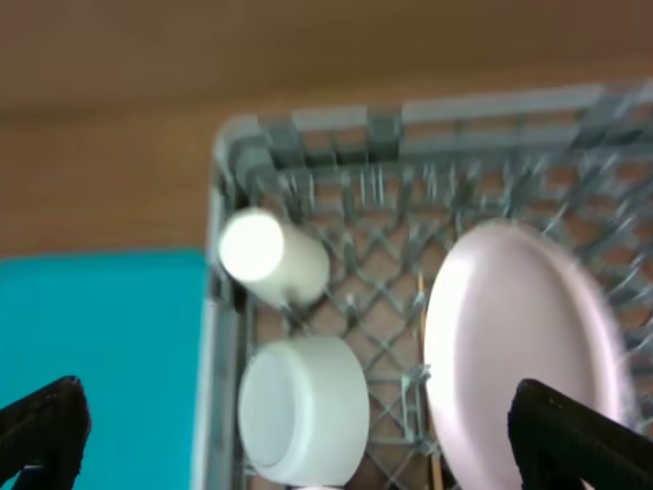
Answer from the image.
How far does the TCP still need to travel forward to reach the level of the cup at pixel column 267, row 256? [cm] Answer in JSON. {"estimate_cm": 22.9}
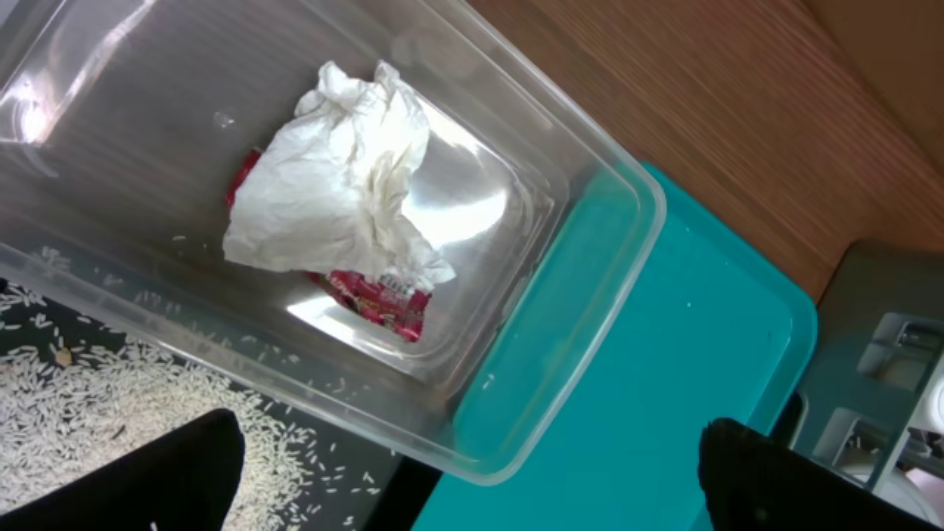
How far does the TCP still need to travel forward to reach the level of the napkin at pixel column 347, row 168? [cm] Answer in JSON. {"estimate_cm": 18.5}
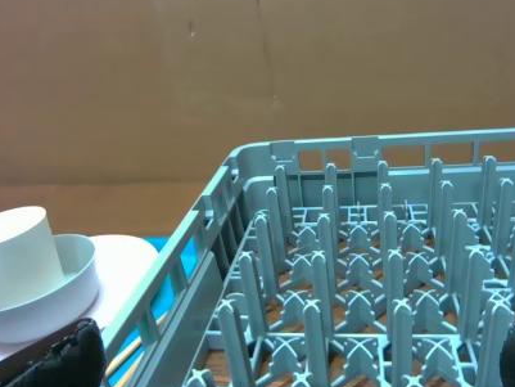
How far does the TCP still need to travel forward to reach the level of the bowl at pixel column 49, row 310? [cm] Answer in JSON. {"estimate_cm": 20.0}
